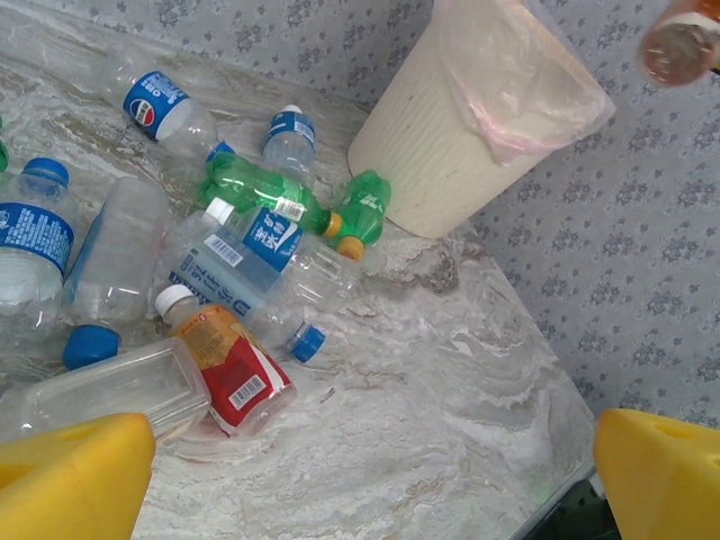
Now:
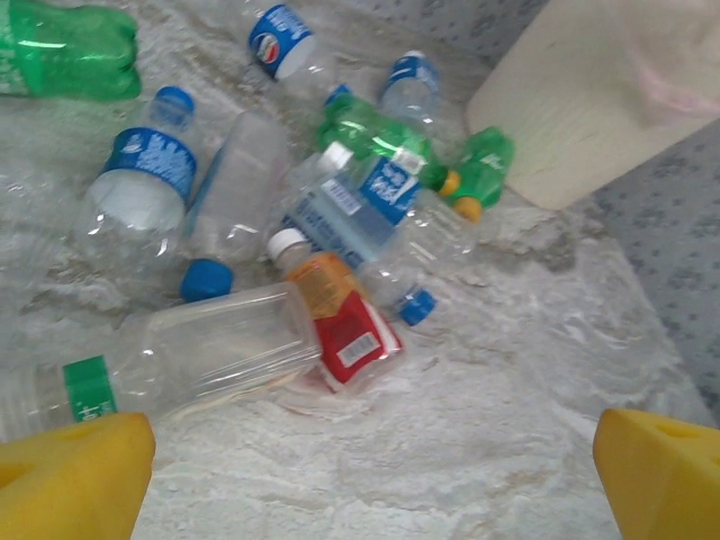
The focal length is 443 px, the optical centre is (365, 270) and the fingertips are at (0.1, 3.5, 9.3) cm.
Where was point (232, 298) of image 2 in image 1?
[117, 360]
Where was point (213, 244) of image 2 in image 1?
[96, 309]
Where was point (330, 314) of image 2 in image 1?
[218, 362]
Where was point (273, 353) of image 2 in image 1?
[162, 407]
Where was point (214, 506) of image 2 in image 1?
out of view
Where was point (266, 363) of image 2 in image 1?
[154, 418]
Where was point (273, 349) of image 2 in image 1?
[161, 403]
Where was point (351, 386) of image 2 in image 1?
[245, 427]
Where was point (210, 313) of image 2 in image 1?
[94, 378]
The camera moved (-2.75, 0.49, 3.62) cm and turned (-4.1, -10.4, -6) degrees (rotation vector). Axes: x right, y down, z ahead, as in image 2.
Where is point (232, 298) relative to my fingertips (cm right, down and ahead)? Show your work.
Match in image 1: (117, 360)
Lens distortion: small, but the parallax is too slight for a reliable depth
Estimated depth ≈ 26.4 cm
Right of the camera = (x − centre x) × depth / focal length = (232 − 365) × 26.4 / 443 = -7.9 cm
Down from the camera = (y − centre y) × depth / focal length = (298 − 270) × 26.4 / 443 = 1.7 cm
Offset = (right, down, depth) − fingertips = (-7.9, 1.7, 26.4) − (0.1, 3.5, 9.3) = (-8.0, -1.8, 17.1) cm
Would the fingertips close on that exact spot? no
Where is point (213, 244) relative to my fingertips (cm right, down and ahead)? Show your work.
Match in image 1: (96, 309)
Lens distortion: small, but the parallax is too slight for a reliable depth
Estimated depth ≈ 29.3 cm
Right of the camera = (x − centre x) × depth / focal length = (213 − 365) × 29.3 / 443 = -10.1 cm
Down from the camera = (y − centre y) × depth / focal length = (244 − 270) × 29.3 / 443 = -1.7 cm
Offset = (right, down, depth) − fingertips = (-10.1, -1.7, 29.3) − (0.1, 3.5, 9.3) = (-10.2, -5.2, 20.0) cm
Would the fingertips close on that exact spot? no
